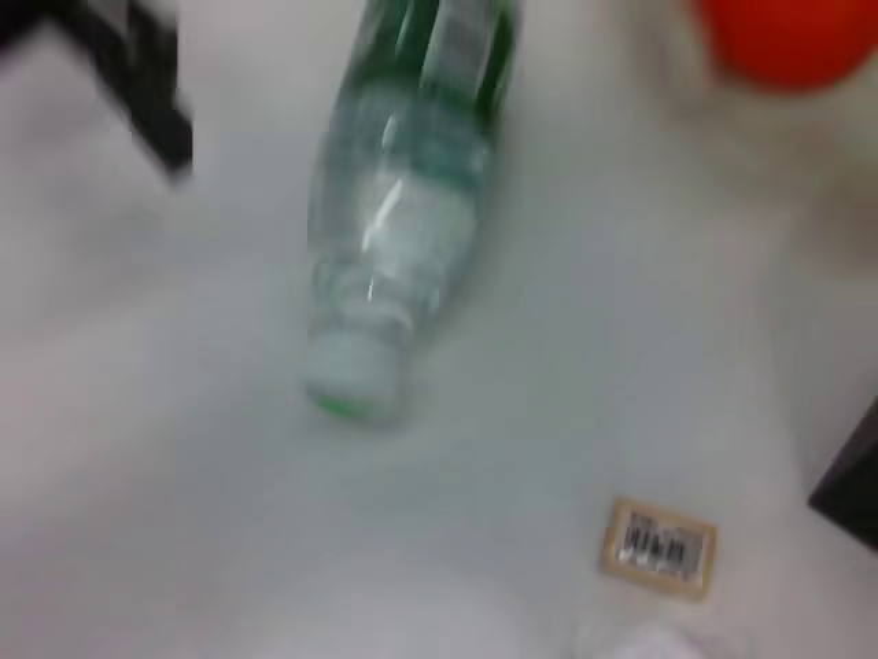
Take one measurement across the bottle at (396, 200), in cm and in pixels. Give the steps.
Real size ≈ 5.9 cm
Opposite edges: (313, 181), (480, 220)
Size in the image = √((480 - 313)² + (220 - 181)²) = 171 px
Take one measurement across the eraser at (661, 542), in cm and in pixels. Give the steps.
Real size ≈ 2.4 cm
Opposite edges: (648, 586), (672, 512)
Size in the image = √((672 - 648)² + (586 - 512)²) = 78 px
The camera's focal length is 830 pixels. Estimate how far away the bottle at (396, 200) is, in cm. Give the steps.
Distance = focal length × real size / size in the image = 830 × 5.9 / 171 = 28.6 cm
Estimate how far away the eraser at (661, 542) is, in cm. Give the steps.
Distance = focal length × real size / size in the image = 830 × 2.4 / 78 = 25.5 cm
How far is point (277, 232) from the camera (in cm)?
32.5
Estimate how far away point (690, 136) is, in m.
0.331
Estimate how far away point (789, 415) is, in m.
0.281
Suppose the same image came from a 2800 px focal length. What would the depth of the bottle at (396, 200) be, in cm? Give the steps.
Distance = focal length × real size / size in the image = 2800 × 5.9 / 171 = 96.6 cm
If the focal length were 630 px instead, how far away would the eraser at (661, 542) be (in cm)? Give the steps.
Distance = focal length × real size / size in the image = 630 × 2.4 / 78 = 19.4 cm
